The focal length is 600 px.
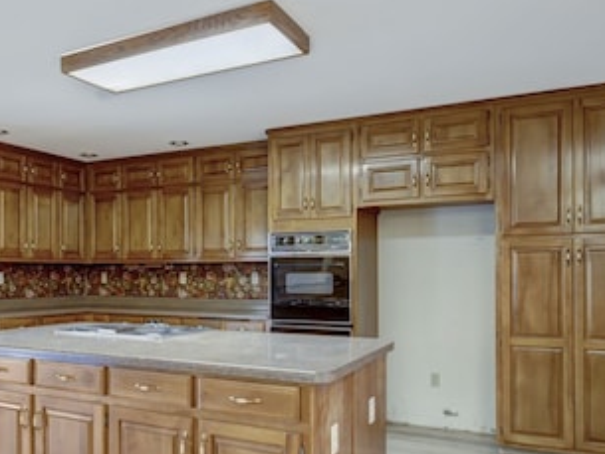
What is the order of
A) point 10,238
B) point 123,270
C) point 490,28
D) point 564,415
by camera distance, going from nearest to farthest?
point 490,28 < point 564,415 < point 10,238 < point 123,270

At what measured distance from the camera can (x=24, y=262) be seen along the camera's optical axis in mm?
5349

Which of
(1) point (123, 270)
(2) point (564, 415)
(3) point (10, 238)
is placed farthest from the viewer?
(1) point (123, 270)

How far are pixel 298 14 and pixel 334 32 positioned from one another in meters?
0.28

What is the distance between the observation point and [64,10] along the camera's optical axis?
101 inches

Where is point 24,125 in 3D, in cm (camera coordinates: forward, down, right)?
(444, -78, -215)

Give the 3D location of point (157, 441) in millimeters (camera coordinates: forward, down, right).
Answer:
(2262, 855, -580)

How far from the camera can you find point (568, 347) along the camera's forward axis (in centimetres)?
396

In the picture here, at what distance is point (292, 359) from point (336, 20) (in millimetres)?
1559

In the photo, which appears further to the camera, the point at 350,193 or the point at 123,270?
the point at 123,270

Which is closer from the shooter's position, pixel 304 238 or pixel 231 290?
pixel 304 238

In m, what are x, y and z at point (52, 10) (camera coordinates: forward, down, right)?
(2.57, -0.94, -1.10)

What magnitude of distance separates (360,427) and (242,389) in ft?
2.12

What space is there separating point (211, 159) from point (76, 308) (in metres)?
2.11

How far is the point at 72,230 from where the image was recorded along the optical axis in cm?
566

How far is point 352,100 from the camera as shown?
4115 millimetres

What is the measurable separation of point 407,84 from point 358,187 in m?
0.90

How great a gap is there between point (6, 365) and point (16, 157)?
3.04 m

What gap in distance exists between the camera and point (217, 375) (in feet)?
7.11

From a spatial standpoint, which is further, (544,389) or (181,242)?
(181,242)

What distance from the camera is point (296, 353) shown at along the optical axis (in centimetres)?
240

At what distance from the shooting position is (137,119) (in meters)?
4.35

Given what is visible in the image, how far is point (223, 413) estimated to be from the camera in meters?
2.16
